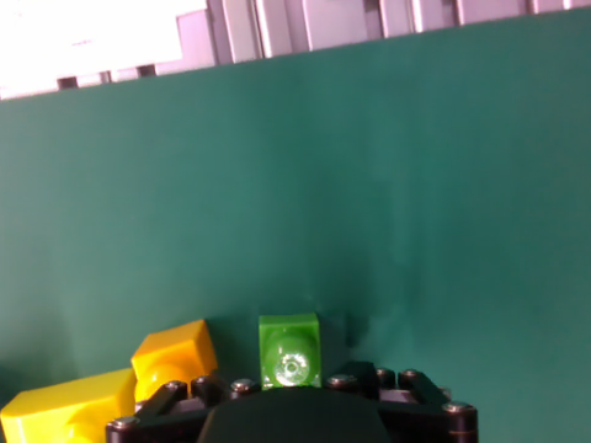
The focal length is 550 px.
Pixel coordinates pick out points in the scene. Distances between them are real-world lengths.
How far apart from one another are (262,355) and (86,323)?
0.098 meters

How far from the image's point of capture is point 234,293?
0.985 feet

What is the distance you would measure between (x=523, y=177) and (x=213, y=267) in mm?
174

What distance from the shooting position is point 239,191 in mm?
294

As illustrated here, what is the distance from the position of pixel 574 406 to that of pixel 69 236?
0.295 meters

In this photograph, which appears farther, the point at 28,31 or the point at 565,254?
the point at 565,254

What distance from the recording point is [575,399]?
1.035 ft

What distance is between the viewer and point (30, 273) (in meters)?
0.294

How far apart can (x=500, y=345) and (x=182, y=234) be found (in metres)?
0.186

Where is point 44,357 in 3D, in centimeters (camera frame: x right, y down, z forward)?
(-13.4, 7.3, 29.9)

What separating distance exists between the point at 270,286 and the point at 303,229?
0.036 meters

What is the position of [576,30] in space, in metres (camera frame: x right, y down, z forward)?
(0.147, -0.100, 0.293)

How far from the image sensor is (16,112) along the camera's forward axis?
28.4 centimetres

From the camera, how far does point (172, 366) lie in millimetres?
253

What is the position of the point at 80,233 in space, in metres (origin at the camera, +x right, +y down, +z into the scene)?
(-0.113, 0.006, 0.293)

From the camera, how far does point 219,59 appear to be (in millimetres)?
289

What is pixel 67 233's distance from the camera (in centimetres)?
29.3

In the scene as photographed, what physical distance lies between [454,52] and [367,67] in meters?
0.046

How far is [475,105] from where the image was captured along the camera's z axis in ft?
0.968
